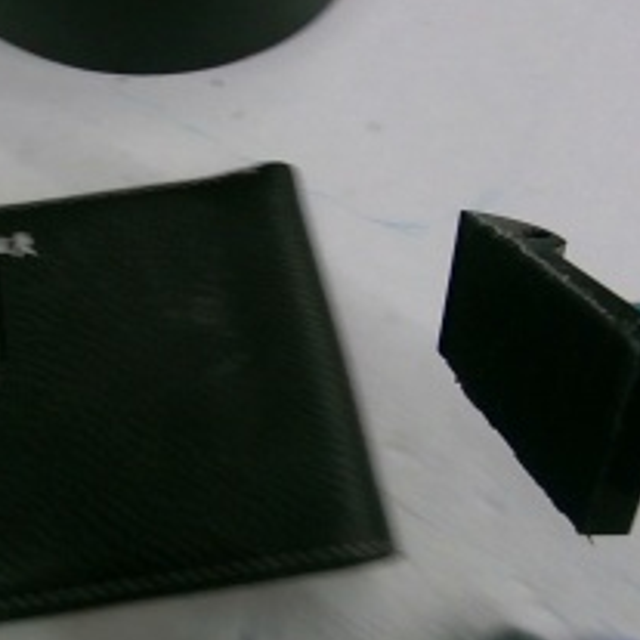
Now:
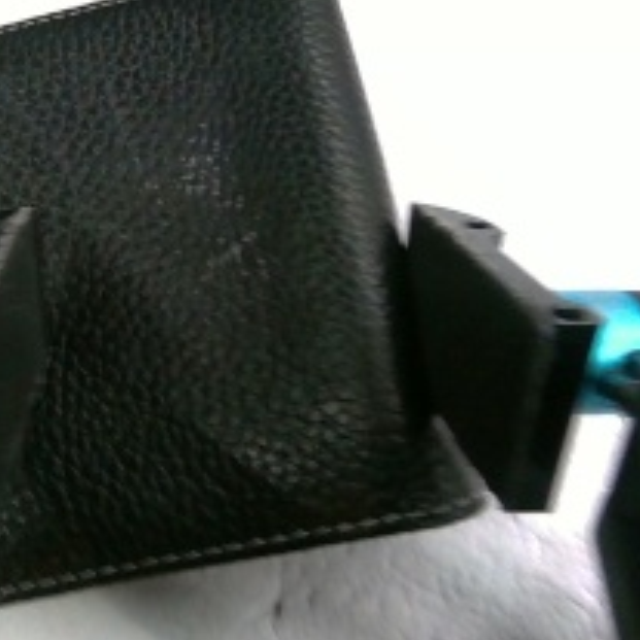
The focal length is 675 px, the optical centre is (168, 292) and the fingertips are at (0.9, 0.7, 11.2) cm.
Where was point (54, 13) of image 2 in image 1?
[110, 192]
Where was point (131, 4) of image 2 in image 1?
[165, 192]
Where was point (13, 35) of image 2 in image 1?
[79, 204]
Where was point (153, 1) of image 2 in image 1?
[179, 191]
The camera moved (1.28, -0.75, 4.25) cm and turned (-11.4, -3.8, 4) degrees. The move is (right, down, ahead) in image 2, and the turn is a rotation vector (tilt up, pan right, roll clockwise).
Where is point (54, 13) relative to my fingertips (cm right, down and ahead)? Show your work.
Match in image 1: (110, 192)
Lens distortion: small
Without the rotation = (110, 192) rotated by (11.4, 3.8, -4) degrees = (141, 52)
Parallax in x = 141 - 54 = 87 px
Pixels from centre = 141 - 168 = -27 px
Depth = (focal length · move right - pixels from centre · move ahead) / parallax = (675 · 1.28 - (-27) · 4.25) / 87 = (864 - (-114.75)) / 87 = 978.75 / 87 = 11.2 cm
Right of the camera = (x - centre x) · depth / focal length = (54 - 168) · 11.2 / 675 = -1.9 cm
Down from the camera = (y - centre y) · depth / focal length = (13 - 292) · 11.2 / 675 = -4.6 cm
From the fingertips = (right, down, depth) - fingertips = (-1.9, -4.6, 11.2) - (0.9, 0.7, 11.2) = (-2.8, -5.3, 0.0) cm
Between the fingers? no
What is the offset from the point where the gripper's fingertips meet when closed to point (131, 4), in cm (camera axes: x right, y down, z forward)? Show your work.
Match in image 1: (165, 192)
Lens distortion: small
Without the rotation = (165, 192) rotated by (11.4, 3.8, -4) degrees = (199, 47)
Parallax in x = 199 - 131 = 68 px
Pixels from centre = 199 - 168 = 31 px
Depth = (focal length · move right - pixels from centre · move ahead) / parallax = (675 · 1.28 - 31 · 4.25) / 68 = (864 - 131.75) / 68 = 732.25 / 68 = 10.8 cm
Right of the camera = (x - centre x) · depth / focal length = (131 - 168) · 10.8 / 675 = -0.6 cm
Down from the camera = (y - centre y) · depth / focal length = (4 - 292) · 10.8 / 675 = -4.6 cm
From the fingertips = (right, down, depth) - fingertips = (-0.6, -4.6, 10.8) - (0.9, 0.7, 11.2) = (-1.5, -5.3, -0.4) cm
Between the fingers? no
